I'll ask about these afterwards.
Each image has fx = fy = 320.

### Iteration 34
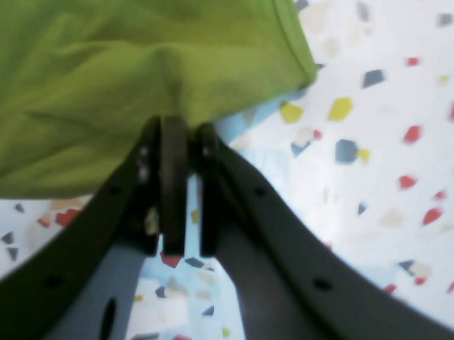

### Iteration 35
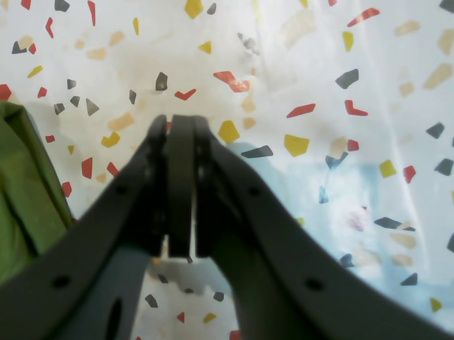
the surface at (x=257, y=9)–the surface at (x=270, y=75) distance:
3 centimeters.
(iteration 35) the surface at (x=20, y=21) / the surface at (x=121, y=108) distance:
9 centimeters.
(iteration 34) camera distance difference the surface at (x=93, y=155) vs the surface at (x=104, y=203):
7 centimeters.
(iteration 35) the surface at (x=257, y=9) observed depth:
17 centimeters.
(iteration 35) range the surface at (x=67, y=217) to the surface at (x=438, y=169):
21 centimeters.
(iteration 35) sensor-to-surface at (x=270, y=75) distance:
17 centimeters.
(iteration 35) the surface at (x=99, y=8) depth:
18 centimeters.
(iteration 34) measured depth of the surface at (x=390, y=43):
17 centimeters.
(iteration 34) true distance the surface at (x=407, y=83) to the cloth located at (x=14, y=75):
19 centimeters.
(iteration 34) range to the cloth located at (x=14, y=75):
14 centimeters.
